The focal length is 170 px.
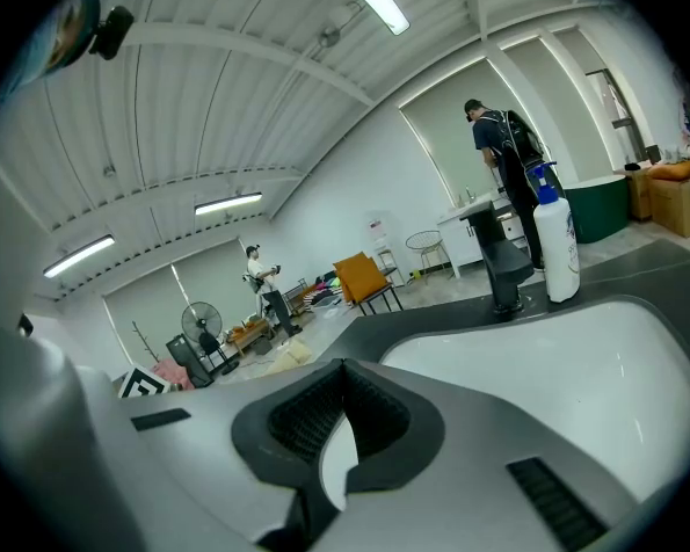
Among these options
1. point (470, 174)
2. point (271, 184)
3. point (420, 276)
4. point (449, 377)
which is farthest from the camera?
point (271, 184)

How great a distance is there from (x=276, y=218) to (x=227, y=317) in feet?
9.14

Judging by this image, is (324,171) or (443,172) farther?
(324,171)

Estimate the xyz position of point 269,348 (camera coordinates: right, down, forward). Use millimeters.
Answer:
(-1390, 1348, 2965)

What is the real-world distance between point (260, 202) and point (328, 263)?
2231mm

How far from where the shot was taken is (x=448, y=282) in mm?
2054

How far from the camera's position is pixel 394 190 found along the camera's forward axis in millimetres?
2541

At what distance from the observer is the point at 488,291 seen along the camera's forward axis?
4.648ft

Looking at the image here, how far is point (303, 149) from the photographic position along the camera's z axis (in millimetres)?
2681

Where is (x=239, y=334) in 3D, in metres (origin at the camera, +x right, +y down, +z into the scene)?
(-2.191, 1.229, 3.227)

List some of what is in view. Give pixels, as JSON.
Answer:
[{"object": "basin", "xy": [549, 357]}]

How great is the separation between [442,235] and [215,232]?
4.61 meters

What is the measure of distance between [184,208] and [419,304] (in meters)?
3.97

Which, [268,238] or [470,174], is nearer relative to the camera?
[470,174]

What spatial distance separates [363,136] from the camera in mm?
2452

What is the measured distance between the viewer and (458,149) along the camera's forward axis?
1812 mm

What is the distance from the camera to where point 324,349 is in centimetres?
213.5

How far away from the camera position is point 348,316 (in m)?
2.80
